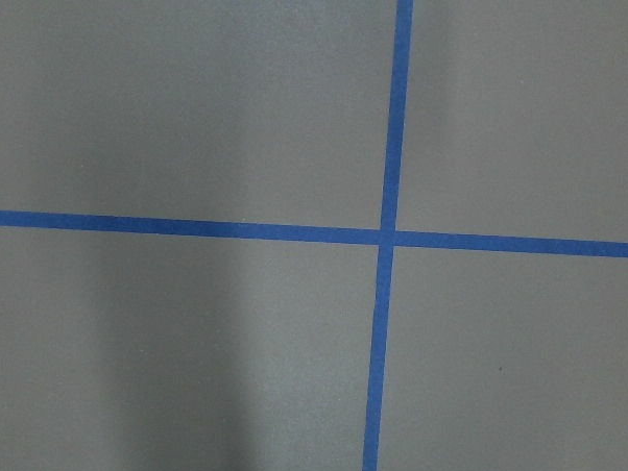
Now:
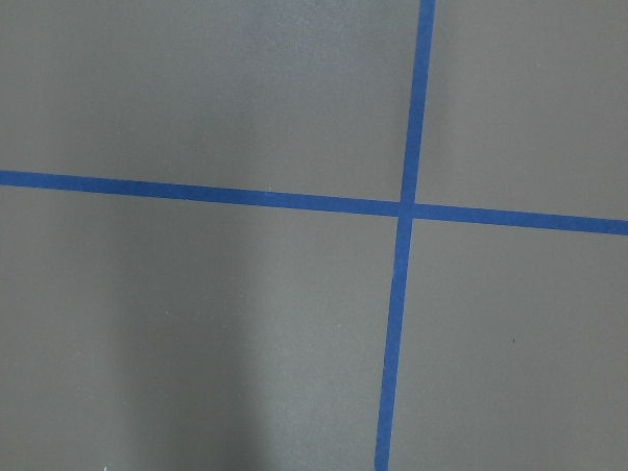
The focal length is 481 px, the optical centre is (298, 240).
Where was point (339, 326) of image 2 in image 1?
[320, 359]
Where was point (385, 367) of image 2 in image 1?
[369, 399]
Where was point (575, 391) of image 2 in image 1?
[564, 417]
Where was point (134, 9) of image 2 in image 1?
[92, 35]
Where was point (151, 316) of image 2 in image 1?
[125, 354]
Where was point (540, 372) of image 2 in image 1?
[529, 399]
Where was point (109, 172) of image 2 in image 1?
[74, 207]
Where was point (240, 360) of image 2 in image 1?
[219, 396]
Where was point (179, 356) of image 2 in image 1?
[156, 395]
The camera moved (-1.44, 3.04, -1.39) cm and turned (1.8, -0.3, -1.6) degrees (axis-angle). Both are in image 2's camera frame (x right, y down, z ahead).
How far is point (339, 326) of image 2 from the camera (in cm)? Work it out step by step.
In image 1: (320, 359)
Lens distortion: small
With the camera's turn undone = (320, 359) rotated by (-1.8, 0.3, 1.6) degrees = (319, 376)
Parallax in y = 376 - 326 = 50 px
Pixels from centre = 376 - 240 = 136 px
Depth = (focal length * move down - pixels from centre * move ahead) / parallax = (481 * 3.04 - 136 * (-1.39)) / 50 = (1462.24 - (-189.04)) / 50 = 1651.28 / 50 = 33.0 cm
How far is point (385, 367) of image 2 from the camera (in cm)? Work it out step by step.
In image 1: (369, 399)
Lens distortion: small
With the camera's turn undone = (369, 399) rotated by (-1.8, 0.3, 1.6) degrees = (368, 418)
Parallax in y = 418 - 367 = 51 px
Pixels from centre = 418 - 240 = 178 px
Depth = (focal length * move down - pixels from centre * move ahead) / parallax = (481 * 3.04 - 178 * (-1.39)) / 51 = (1462.24 - (-247.42)) / 51 = 1709.66 / 51 = 33.5 cm
